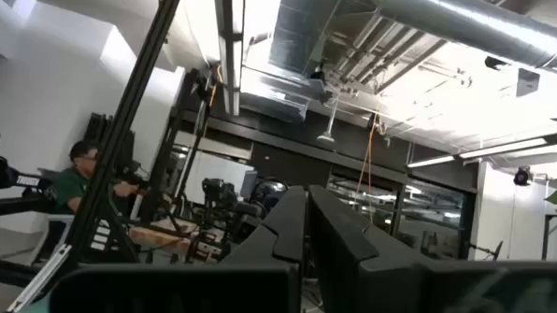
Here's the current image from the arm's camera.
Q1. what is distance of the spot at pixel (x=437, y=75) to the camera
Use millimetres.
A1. approximately 3330 millimetres

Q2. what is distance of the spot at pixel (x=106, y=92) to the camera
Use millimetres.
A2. approximately 3678 millimetres

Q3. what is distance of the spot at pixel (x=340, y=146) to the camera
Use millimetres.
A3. approximately 5045 millimetres

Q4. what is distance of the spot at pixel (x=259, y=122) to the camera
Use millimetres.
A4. approximately 5033 millimetres

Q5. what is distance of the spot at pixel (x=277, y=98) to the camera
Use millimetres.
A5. approximately 4595 millimetres

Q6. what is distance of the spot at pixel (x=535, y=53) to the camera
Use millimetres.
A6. approximately 1919 millimetres

